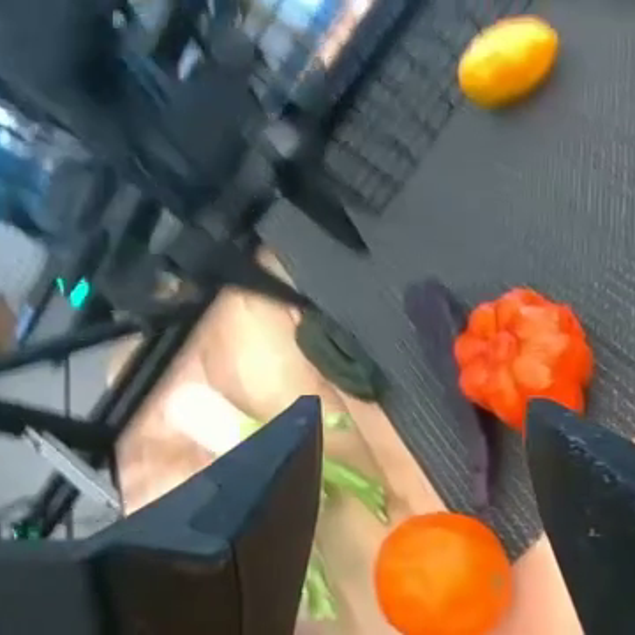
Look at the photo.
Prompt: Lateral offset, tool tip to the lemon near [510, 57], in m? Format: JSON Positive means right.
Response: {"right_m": 0.090}

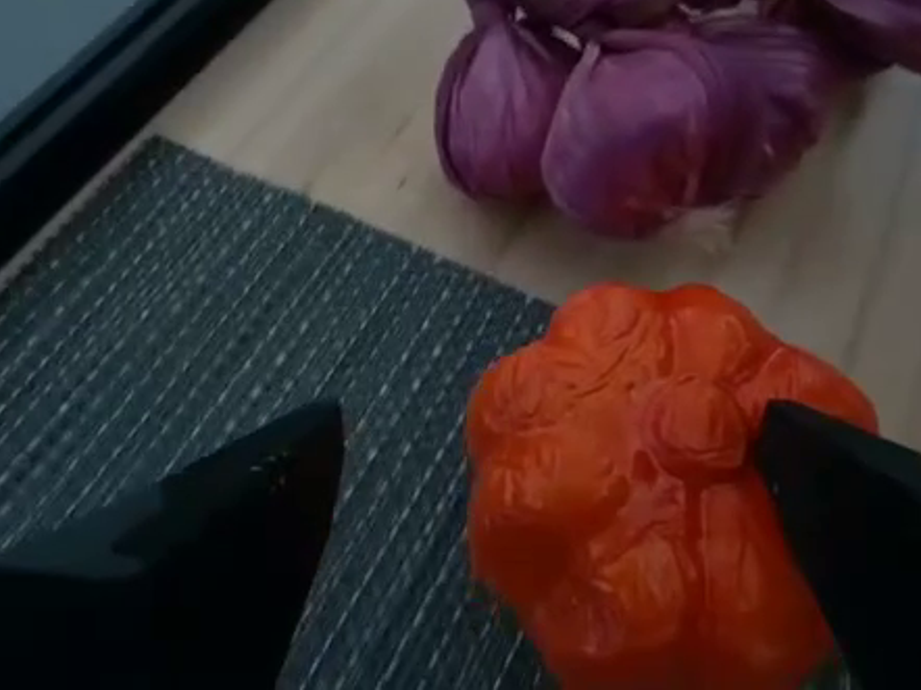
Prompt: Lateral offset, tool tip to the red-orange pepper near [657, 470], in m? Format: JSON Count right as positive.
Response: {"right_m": 0.013}

